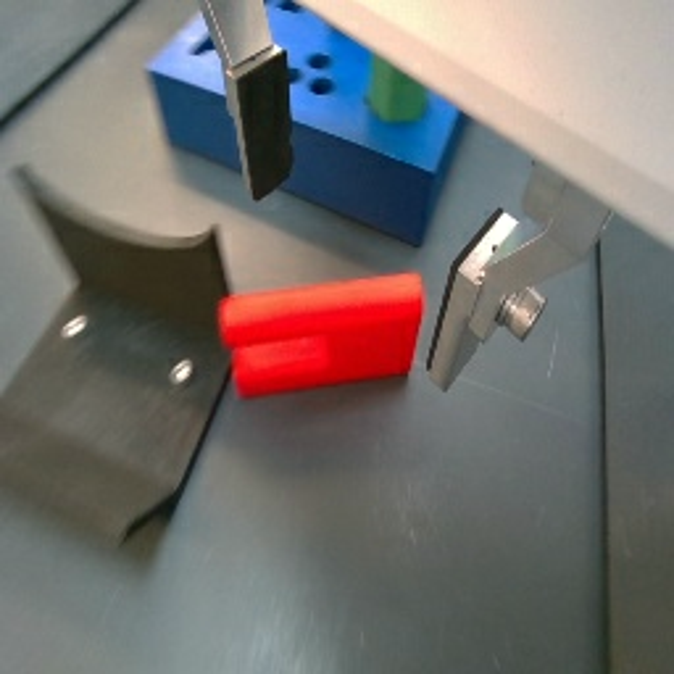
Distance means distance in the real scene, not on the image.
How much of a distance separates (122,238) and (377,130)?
0.540 ft

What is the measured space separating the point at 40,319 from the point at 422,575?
26.1cm

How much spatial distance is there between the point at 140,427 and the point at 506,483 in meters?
0.198

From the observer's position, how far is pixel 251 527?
20.6cm

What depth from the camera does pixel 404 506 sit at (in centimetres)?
21.0

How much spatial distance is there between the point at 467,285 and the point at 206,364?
0.558 ft

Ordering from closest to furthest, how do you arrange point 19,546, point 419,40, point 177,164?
1. point 419,40
2. point 19,546
3. point 177,164

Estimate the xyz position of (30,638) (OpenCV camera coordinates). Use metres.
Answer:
(-0.136, 0.103, 0.185)

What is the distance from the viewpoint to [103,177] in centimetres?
33.0

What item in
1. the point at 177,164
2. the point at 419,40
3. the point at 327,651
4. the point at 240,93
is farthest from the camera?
the point at 177,164

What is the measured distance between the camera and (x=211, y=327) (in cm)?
24.4

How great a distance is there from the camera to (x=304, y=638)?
184 mm

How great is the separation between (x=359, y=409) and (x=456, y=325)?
0.390 feet

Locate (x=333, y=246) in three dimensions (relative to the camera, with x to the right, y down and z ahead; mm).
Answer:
(3, -48, 293)

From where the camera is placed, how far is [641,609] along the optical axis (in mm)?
173

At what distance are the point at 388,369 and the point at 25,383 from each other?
0.691 ft

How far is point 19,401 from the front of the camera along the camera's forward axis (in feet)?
0.759

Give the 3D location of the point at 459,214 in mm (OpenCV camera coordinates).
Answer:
(97, -69, 307)

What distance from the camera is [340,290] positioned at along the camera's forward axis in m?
0.205

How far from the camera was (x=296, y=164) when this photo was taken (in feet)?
0.979

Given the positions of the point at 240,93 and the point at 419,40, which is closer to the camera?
the point at 419,40

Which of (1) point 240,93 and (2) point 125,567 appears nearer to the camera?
(1) point 240,93
